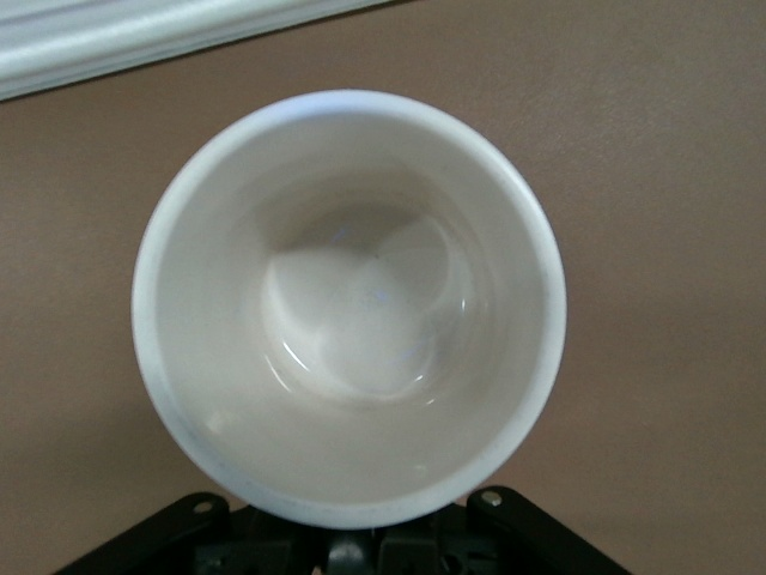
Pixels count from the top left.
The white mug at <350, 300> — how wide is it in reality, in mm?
99 millimeters
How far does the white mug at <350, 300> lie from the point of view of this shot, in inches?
7.0 inches
